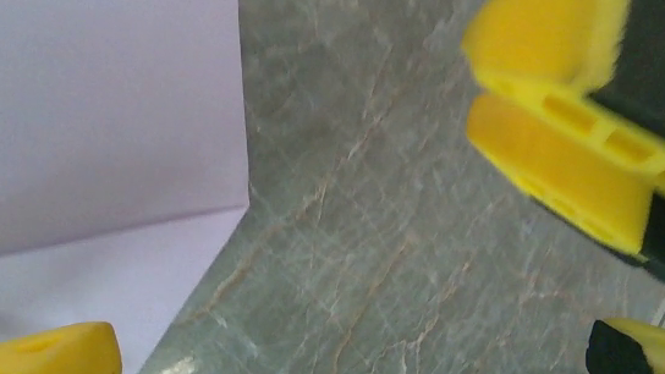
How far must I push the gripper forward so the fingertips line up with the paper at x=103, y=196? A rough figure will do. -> 4 cm
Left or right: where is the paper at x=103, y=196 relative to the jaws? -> left
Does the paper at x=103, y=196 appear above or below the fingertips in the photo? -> above
